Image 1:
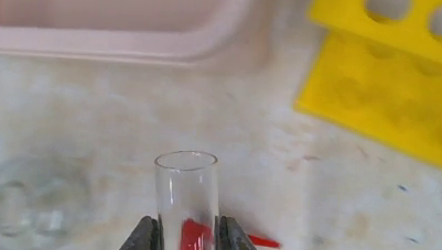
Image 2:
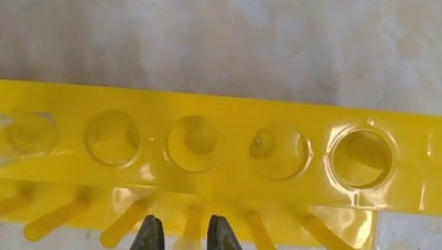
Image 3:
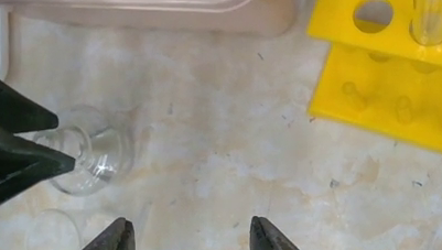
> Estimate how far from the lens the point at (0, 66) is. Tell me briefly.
The point at (0, 66) is at a depth of 489 millimetres.
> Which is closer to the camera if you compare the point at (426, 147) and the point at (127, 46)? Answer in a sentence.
In the depth comparison of the point at (426, 147) and the point at (127, 46), the closer one is the point at (426, 147).
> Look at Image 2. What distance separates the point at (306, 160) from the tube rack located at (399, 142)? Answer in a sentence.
Between the point at (306, 160) and the tube rack located at (399, 142), the distance is 35 millimetres.
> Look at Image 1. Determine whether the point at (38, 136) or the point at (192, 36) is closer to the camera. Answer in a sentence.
For the point at (38, 136) versus the point at (192, 36), closer to the camera is the point at (192, 36).
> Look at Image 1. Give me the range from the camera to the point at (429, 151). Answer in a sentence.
The distance between the camera and the point at (429, 151) comes out to 295 millimetres.
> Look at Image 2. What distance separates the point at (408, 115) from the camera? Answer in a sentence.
The distance between the lens and the point at (408, 115) is 180 millimetres.
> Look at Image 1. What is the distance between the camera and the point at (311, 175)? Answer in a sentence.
Measured from the camera, the point at (311, 175) is 328 millimetres away.
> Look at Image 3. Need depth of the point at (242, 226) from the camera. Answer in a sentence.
The point at (242, 226) lies at roughly 386 millimetres from the camera.
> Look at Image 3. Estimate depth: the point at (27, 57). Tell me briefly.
The depth of the point at (27, 57) is 492 millimetres.
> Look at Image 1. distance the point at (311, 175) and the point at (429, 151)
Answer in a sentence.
The point at (311, 175) and the point at (429, 151) are 76 millimetres apart.
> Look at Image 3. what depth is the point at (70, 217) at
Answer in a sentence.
The camera is separated from the point at (70, 217) by 449 millimetres.
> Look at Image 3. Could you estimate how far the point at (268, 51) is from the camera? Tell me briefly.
The depth of the point at (268, 51) is 396 millimetres.
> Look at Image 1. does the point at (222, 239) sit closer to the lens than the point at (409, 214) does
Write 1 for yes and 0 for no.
1
